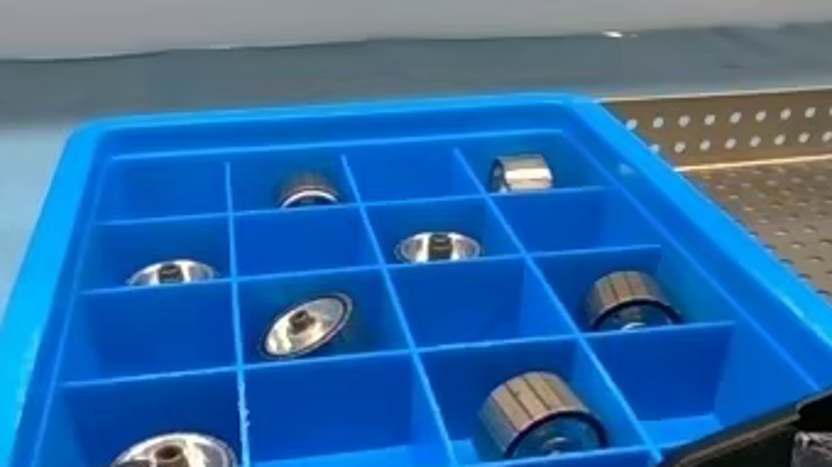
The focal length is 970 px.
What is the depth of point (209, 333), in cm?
32.8
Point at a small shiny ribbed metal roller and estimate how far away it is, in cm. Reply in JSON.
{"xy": [529, 416], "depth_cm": 26.6}
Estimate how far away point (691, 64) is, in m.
0.668
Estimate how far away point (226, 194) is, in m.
0.406
